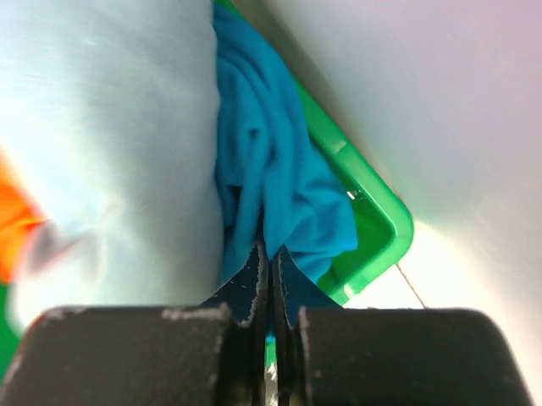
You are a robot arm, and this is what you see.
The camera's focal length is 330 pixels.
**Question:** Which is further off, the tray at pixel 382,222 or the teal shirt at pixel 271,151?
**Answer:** The tray

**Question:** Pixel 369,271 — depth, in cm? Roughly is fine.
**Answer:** ~17 centimetres

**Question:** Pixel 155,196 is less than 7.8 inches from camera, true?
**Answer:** Yes

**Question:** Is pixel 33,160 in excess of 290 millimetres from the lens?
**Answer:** No

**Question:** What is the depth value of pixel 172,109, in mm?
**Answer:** ~125 millimetres

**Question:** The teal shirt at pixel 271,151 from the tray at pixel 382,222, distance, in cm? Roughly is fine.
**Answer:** ~7 centimetres

